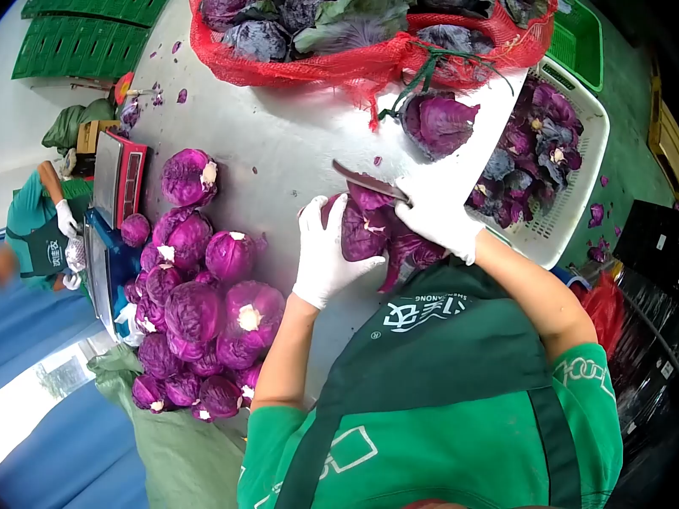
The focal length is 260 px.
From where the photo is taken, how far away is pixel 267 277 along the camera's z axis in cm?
53.9

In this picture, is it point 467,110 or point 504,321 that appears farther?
point 467,110

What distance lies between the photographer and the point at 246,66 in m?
0.296

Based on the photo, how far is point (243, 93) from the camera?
0.436 meters

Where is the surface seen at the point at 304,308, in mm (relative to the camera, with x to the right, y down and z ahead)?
(-46, 72, 340)

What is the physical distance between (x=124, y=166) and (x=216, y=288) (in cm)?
44.8

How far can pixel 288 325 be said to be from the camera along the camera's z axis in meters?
0.344

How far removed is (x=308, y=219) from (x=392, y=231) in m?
0.124

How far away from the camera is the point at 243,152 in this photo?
1.588 ft

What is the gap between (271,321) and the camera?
0.462 m

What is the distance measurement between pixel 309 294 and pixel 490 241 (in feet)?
0.805

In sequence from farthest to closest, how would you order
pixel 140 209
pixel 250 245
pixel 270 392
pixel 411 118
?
pixel 140 209, pixel 250 245, pixel 411 118, pixel 270 392

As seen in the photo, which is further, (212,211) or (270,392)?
(212,211)

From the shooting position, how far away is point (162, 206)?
0.608 metres

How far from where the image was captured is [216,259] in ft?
1.503

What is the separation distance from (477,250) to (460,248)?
0.076 ft

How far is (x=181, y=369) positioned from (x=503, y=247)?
2.287ft

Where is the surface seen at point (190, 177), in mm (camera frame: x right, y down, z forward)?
(-281, -148, 424)

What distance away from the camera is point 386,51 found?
0.894ft

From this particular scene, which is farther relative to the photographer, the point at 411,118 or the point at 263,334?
the point at 263,334

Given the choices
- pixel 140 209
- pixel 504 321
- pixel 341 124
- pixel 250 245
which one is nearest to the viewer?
pixel 504 321

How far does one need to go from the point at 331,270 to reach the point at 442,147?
255 mm

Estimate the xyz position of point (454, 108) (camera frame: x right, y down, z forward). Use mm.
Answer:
(185, -230, 338)
